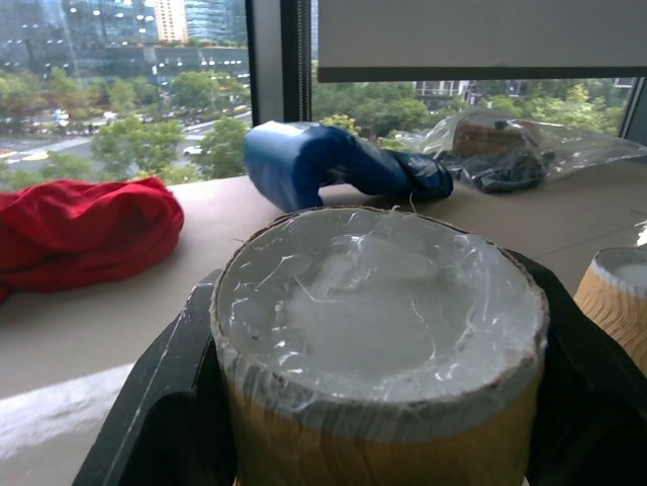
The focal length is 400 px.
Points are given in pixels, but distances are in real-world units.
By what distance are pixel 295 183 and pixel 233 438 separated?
1.195 feet

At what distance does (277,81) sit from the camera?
824 mm

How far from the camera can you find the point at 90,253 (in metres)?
0.332

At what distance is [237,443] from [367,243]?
0.042 meters

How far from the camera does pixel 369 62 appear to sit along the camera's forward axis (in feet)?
2.369

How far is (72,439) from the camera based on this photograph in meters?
0.197

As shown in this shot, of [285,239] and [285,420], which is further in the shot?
[285,239]

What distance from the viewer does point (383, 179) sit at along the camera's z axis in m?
0.474

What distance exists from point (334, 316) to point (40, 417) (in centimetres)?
21.8

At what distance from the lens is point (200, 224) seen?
43.8 centimetres

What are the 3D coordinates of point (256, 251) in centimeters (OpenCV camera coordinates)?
(-1.2, 0.1, 7.5)

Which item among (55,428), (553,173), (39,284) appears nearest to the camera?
(55,428)

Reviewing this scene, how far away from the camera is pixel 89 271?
330mm

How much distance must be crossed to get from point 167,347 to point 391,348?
3.6 centimetres

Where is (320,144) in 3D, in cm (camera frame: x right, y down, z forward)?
(0.1, -10.0, 39.8)

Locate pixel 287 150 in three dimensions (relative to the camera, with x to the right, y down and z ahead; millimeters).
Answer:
(-34, -98, 413)

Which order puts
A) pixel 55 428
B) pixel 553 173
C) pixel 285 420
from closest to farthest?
1. pixel 285 420
2. pixel 55 428
3. pixel 553 173

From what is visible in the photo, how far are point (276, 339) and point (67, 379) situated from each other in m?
0.231

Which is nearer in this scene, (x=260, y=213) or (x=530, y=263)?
(x=530, y=263)

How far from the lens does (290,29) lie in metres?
0.743

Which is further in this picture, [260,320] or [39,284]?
[39,284]

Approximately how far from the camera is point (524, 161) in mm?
592

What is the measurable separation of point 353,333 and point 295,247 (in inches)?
0.85
